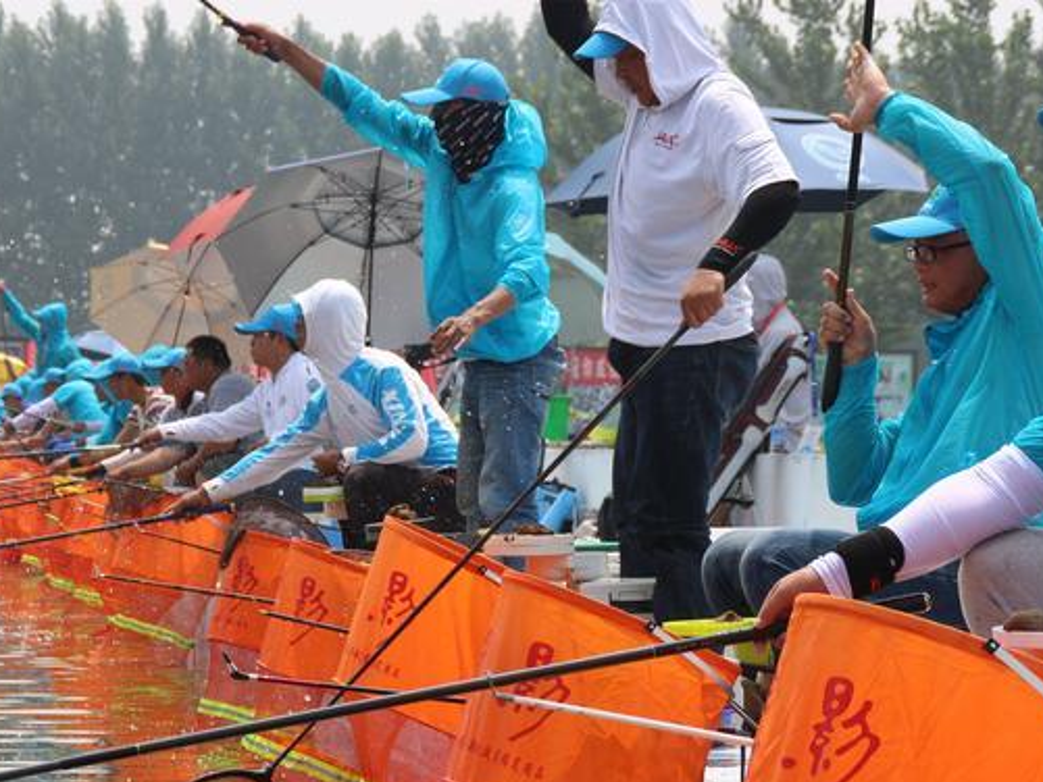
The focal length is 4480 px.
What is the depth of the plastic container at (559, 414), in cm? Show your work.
Opposite edges: (560, 392), (556, 442)
True size ≈ 37.2 cm
Size in pixels = sqrt((560 - 556)^2 + (442 - 392)^2) = 50 px
Distance = focal length * true size / size in pixels = 4480 * 37.2 / 50 = 3333.1 cm
